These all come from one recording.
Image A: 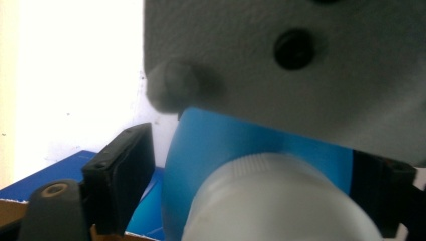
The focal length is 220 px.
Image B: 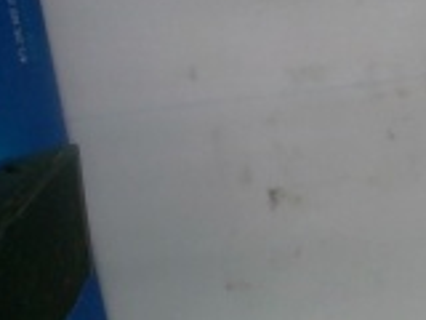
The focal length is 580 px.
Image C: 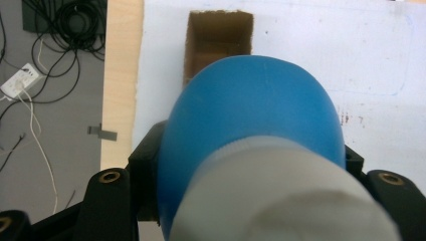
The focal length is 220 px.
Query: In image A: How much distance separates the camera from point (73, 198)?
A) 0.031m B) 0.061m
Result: B) 0.061m
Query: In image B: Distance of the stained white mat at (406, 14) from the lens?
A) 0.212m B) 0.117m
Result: A) 0.212m
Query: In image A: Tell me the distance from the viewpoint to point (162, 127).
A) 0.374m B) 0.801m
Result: A) 0.374m
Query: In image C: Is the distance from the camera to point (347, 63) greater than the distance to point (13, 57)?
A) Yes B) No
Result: B) No
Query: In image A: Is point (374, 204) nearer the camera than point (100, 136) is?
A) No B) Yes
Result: B) Yes
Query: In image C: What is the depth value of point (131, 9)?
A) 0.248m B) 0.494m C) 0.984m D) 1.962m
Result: B) 0.494m
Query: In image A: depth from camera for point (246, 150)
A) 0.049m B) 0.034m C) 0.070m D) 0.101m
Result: C) 0.070m
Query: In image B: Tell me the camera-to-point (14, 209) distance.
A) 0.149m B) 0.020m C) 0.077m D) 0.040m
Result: C) 0.077m
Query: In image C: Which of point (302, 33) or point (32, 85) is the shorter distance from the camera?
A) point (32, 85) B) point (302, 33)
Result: B) point (302, 33)
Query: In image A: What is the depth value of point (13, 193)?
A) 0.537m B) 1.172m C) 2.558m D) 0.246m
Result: D) 0.246m
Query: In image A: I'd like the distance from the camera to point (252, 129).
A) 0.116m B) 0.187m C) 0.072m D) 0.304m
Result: C) 0.072m
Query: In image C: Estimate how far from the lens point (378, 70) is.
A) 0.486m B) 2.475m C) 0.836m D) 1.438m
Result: A) 0.486m
